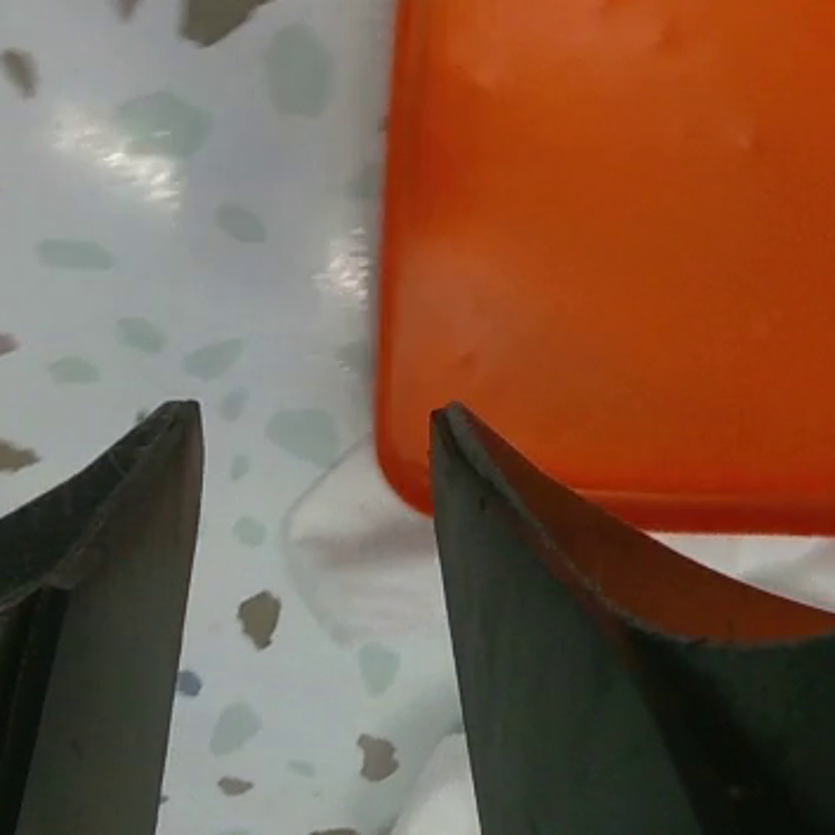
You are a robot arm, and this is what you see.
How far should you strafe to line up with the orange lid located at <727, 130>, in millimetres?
Roughly 87 mm to the right.

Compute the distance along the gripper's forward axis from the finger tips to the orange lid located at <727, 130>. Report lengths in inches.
2.8 in along the approach axis.

